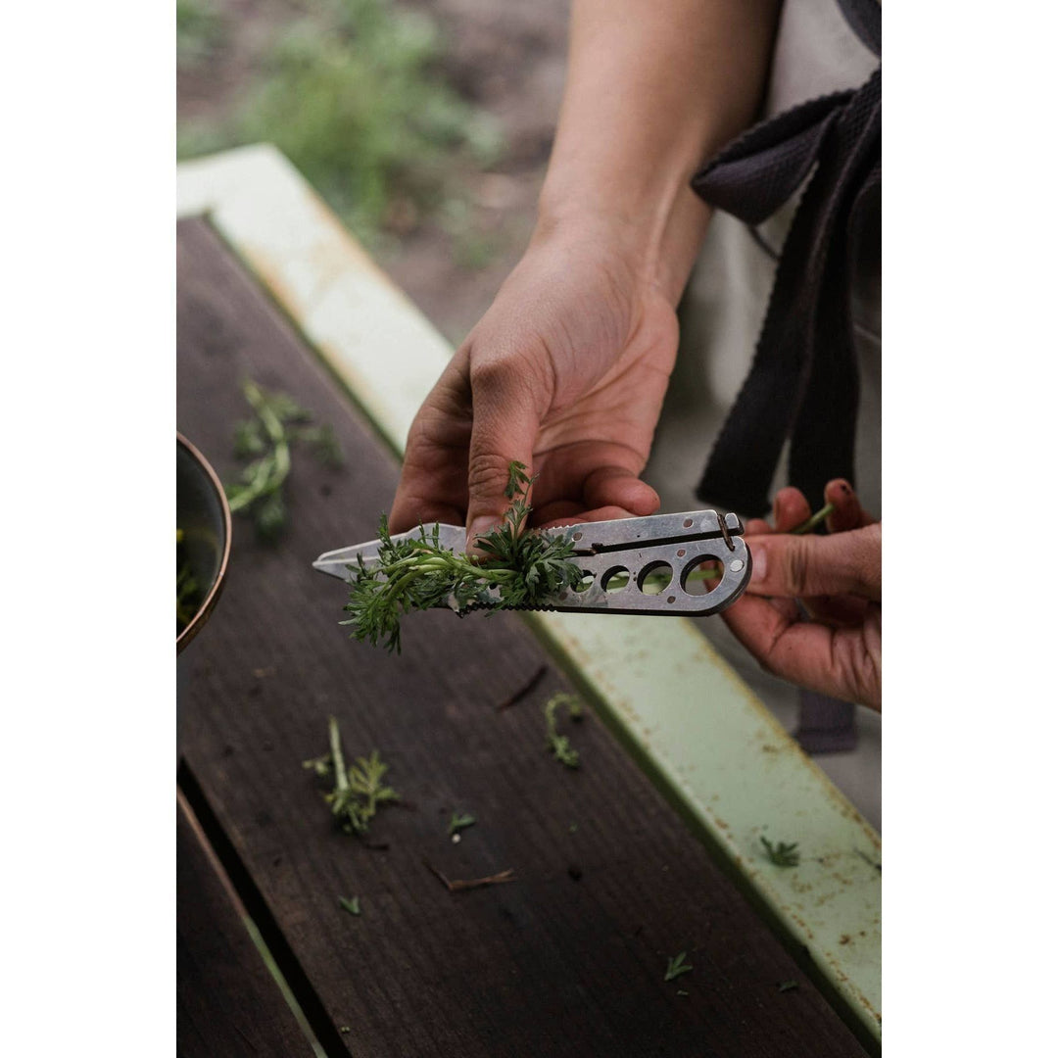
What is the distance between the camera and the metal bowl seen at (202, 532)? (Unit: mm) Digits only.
852

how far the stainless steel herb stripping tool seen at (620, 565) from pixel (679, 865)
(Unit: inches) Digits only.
6.8

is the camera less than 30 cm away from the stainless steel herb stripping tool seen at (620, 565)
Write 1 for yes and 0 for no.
0

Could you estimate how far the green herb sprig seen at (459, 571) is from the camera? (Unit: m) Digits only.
0.783

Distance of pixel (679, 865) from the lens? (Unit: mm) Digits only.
860

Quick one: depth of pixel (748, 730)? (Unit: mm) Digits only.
923

